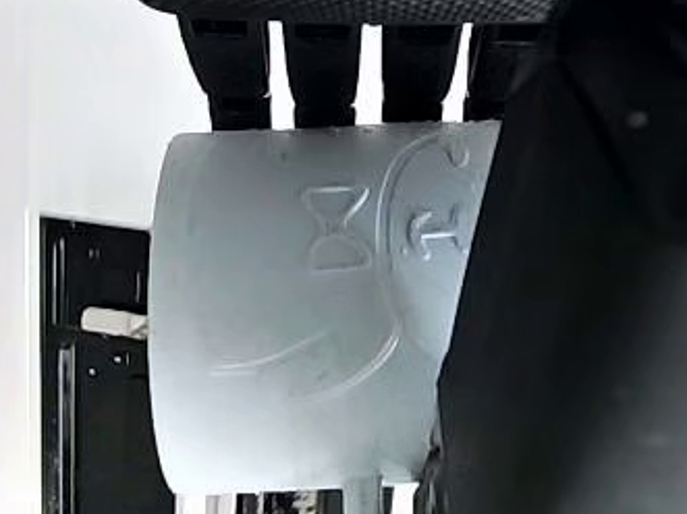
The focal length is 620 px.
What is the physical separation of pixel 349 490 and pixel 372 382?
0.068 ft

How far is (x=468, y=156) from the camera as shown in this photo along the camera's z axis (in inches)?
3.97

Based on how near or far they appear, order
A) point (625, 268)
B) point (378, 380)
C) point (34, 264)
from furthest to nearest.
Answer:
point (34, 264) > point (378, 380) > point (625, 268)

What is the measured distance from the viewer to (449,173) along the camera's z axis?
3.93 inches

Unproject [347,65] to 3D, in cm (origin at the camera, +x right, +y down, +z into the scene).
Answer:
(0.1, -3.4, 10.7)

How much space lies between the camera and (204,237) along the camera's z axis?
0.335 feet

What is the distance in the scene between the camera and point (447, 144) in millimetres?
102

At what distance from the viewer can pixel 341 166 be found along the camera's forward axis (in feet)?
0.334

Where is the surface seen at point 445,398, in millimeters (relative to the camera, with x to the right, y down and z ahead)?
(12, 16, 73)

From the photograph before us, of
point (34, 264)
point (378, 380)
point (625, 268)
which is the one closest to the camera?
point (625, 268)

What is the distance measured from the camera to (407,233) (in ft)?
0.318

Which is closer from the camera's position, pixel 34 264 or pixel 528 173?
pixel 528 173

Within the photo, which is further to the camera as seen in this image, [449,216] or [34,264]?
[34,264]

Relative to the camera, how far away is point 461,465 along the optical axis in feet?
0.217

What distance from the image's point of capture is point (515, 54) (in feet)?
0.334

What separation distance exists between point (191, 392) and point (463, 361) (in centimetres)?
5.2

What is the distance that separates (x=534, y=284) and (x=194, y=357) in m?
0.064

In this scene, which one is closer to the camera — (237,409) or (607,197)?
(607,197)

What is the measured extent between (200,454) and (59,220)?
0.978 meters

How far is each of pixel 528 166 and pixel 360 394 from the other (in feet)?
0.184

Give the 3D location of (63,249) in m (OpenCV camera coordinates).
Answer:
(-0.439, -0.014, 0.996)

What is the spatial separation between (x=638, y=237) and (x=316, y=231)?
6.4cm

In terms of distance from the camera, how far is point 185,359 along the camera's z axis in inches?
3.95
